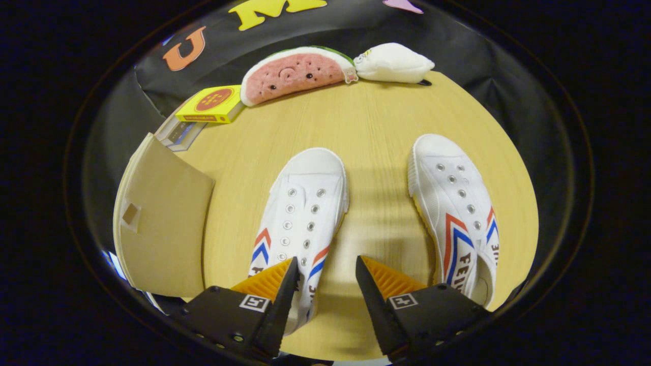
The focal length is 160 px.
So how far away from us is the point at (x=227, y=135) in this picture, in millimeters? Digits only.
333

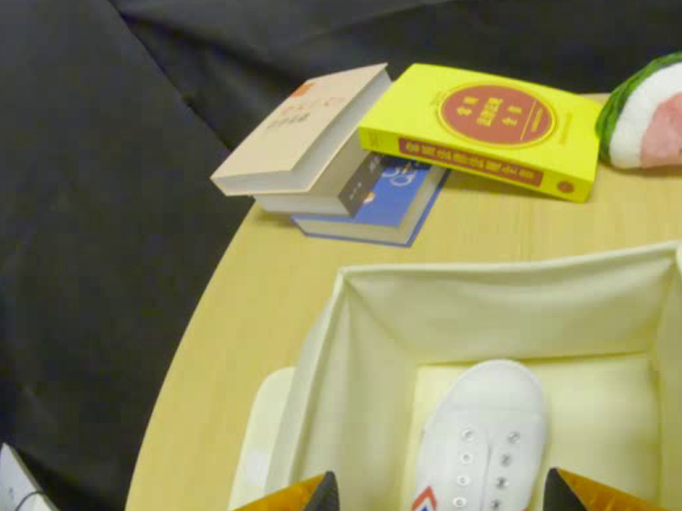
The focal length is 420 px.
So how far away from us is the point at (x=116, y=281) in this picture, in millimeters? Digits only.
798

